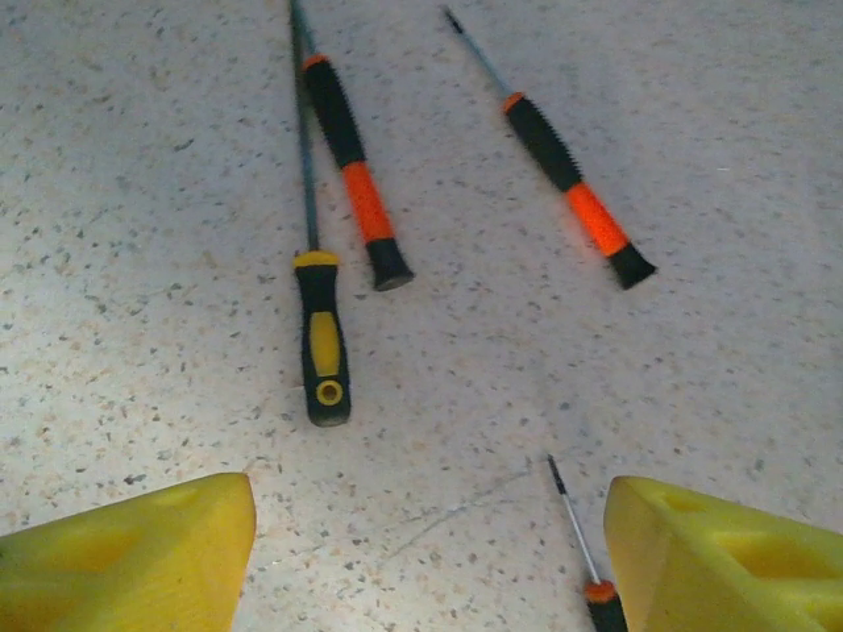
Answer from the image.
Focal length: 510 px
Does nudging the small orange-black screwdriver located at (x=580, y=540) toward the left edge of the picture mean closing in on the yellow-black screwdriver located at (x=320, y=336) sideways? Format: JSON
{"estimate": "yes"}
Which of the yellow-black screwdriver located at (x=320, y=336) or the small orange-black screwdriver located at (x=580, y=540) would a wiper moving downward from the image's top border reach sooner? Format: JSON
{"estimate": "the yellow-black screwdriver"}
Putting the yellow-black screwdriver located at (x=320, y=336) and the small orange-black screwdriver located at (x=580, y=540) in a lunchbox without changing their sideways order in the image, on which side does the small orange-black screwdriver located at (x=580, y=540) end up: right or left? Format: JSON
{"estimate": "right"}
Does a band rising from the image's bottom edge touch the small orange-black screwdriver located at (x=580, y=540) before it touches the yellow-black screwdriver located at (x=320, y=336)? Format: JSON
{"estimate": "yes"}
